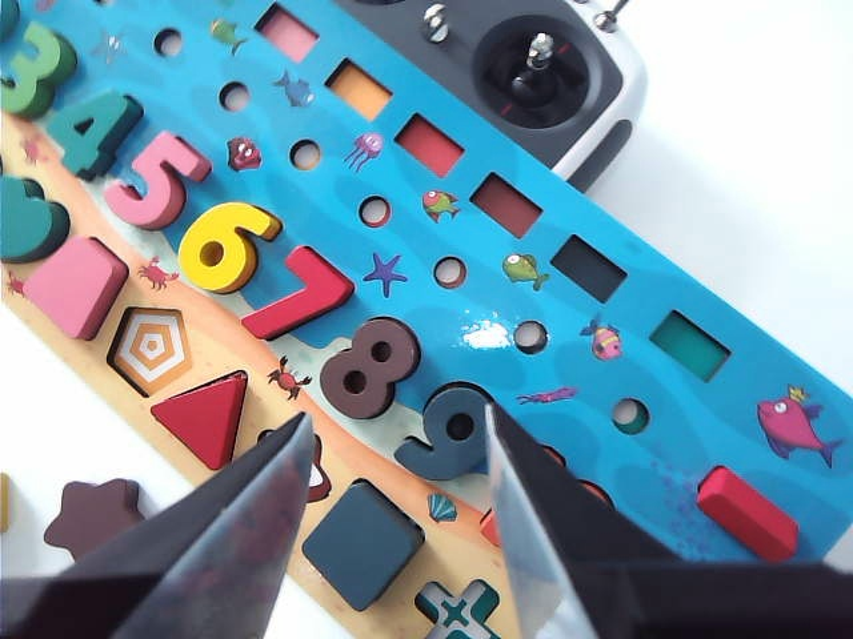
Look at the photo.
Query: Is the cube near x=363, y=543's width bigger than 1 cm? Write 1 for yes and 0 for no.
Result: 1
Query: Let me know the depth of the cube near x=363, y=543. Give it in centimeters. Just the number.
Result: 21.8
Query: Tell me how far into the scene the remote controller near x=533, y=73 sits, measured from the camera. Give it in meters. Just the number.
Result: 0.257
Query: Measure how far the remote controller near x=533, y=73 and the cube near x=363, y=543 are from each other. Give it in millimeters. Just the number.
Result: 200
